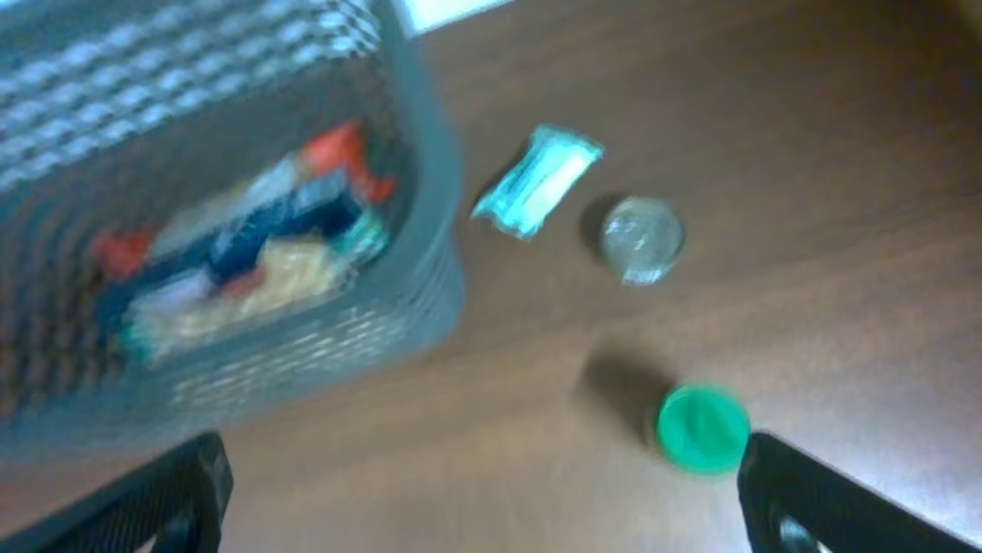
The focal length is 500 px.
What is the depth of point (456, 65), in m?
0.600
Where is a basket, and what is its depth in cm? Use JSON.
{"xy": [169, 92], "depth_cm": 41.0}
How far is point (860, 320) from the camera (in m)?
0.446
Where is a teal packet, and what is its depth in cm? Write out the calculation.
Position in the image: (537, 183)
Opposite edges: (500, 228), (575, 134)
Size in pixels = √((575 - 500)² + (228 - 134)²) = 120 px
Actual size ≈ 12.5 cm
Distance = focal length · actual size / size in pixels = 500 · 12.5 / 120 = 52.1 cm
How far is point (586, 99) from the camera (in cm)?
55.7
